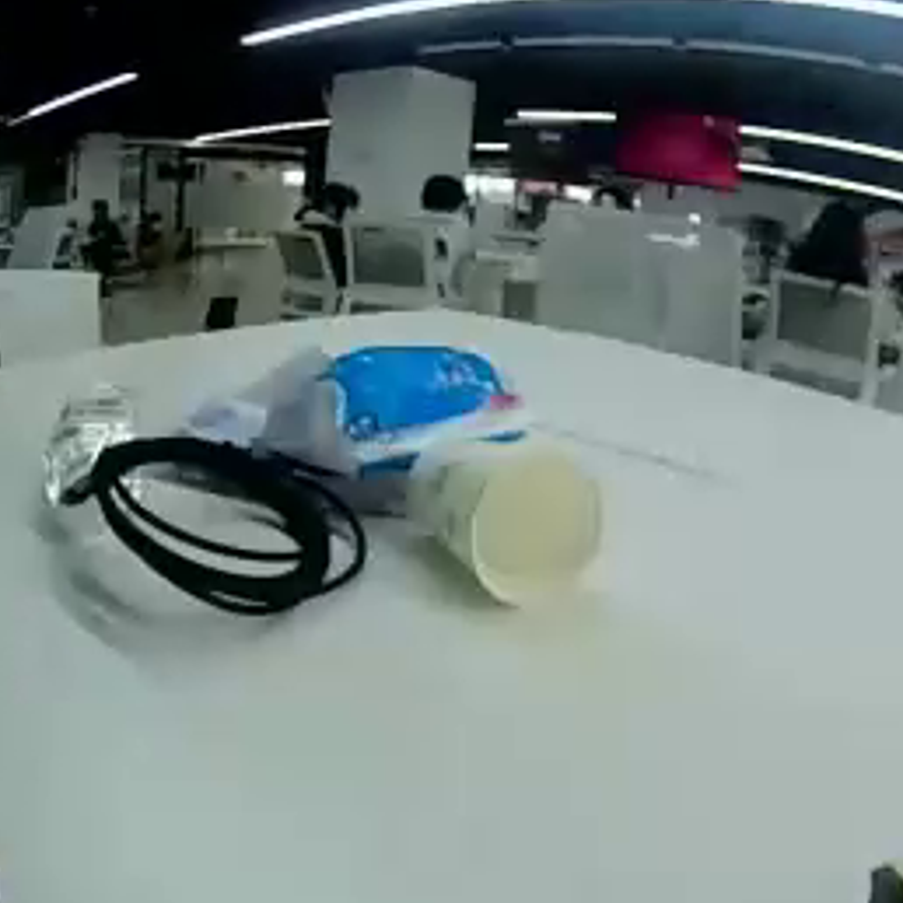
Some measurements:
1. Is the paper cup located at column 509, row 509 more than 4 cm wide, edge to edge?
Yes
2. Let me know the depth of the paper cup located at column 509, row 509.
About 32.5 cm
